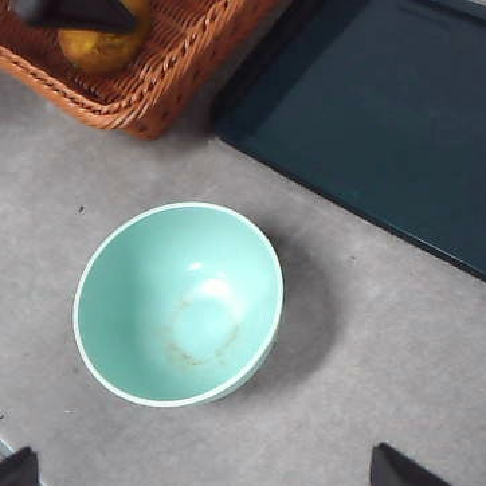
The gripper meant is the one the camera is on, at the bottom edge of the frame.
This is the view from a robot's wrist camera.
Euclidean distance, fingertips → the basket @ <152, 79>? 0.314 meters
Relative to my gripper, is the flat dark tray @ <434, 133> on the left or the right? right
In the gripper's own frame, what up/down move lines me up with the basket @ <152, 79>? 0.075 meters up
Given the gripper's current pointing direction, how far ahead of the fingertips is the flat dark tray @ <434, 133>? 0.291 meters
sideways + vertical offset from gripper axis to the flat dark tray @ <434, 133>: 0.143 meters right and 0.044 meters up
